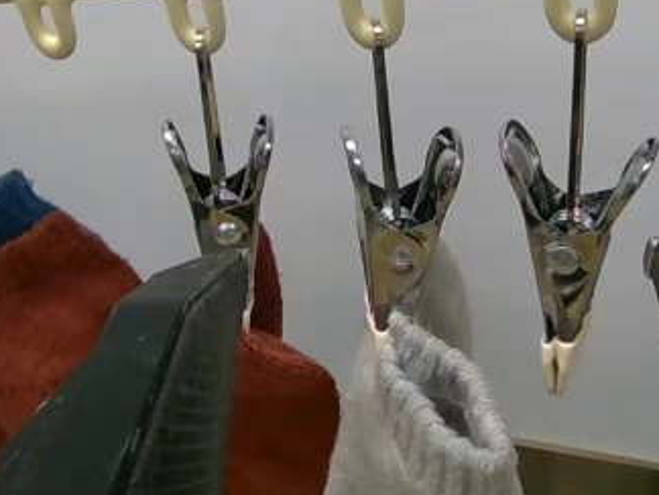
Q1. Depth of the spot at pixel [153, 388] from the viewer? A rough figure will do.
A1. The depth is 73 mm.

Q2. Find the distance between the spot at pixel [1, 288] and the spot at pixel [153, 388]. A rough figure will do.
A2. Best guess: 194 mm.

Q3. What's the camera depth reading for the spot at pixel [446, 141]? A rough figure will do.
A3. It's about 193 mm away.

Q4. What's the distance to the spot at pixel [147, 404] from the camera position? A rough figure will do.
A4. It's 71 mm away.

Q5. For this image, determine the depth of the spot at pixel [66, 402]. A rough figure will do.
A5. 73 mm from the camera.

Q6. depth of the spot at pixel [121, 398]
A rough figure will do.
A6. Somewhere near 72 mm.

Q7. The spot at pixel [147, 404] from the spot at pixel [121, 398], distance? A rough figure will do.
A7. ~3 mm

Q8. I need to know if the spot at pixel [1, 288] is closer than 400 mm to the camera. (Y/N)
A8. Y

